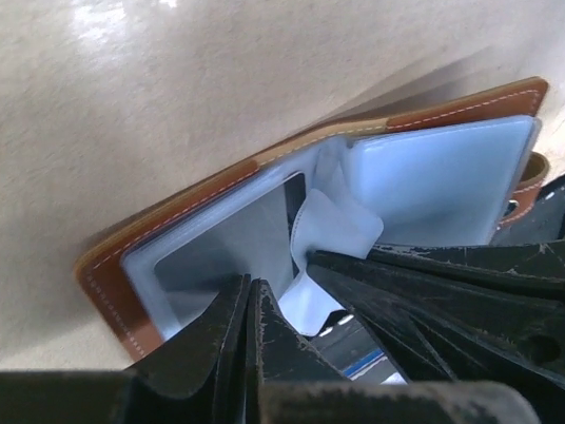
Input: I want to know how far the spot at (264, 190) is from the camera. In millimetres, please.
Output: 137 mm
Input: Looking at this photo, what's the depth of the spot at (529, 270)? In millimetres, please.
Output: 126 mm
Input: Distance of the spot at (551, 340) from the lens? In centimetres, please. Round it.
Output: 11 cm
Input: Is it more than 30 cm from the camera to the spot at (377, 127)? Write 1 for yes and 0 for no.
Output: 0
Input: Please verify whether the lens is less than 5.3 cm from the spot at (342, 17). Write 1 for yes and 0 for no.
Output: 0
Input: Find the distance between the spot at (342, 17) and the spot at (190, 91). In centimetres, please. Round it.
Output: 5 cm
